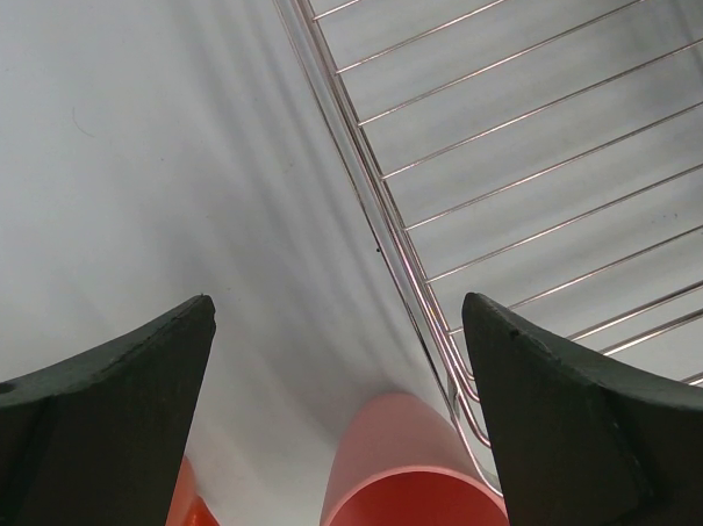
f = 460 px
The distance from the fingertips to the pink cup @ [401, 470] is 64 millimetres.
